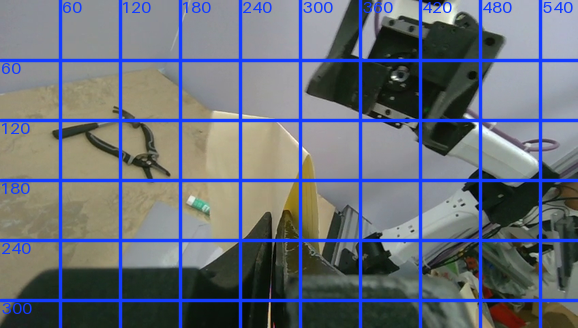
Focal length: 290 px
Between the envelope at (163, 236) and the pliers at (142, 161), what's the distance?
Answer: The envelope at (163, 236) and the pliers at (142, 161) are 17.6 centimetres apart.
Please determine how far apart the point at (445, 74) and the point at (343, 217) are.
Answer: The segment joining the point at (445, 74) and the point at (343, 217) has a length of 68.1 centimetres.
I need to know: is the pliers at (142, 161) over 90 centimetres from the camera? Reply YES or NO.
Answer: NO
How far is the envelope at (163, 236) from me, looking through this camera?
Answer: The camera is separated from the envelope at (163, 236) by 51.8 centimetres.
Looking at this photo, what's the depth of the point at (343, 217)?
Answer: The camera is separated from the point at (343, 217) by 89.8 centimetres.
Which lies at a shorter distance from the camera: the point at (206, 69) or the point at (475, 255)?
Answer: Comparing the point at (206, 69) and the point at (475, 255), the smaller distance from the camera belongs to the point at (206, 69).
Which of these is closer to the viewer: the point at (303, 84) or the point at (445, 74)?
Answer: Of the two, the point at (303, 84) and the point at (445, 74), the one nearest the camera is the point at (445, 74).
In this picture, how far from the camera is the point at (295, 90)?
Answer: In camera coordinates, the point at (295, 90) has a depth of 84.0 centimetres.
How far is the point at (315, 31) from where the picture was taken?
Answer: The distance between the camera and the point at (315, 31) comes out to 75.9 centimetres.
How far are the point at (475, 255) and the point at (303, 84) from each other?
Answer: Measured in 3D, the distance from the point at (475, 255) to the point at (303, 84) is 117.1 centimetres.
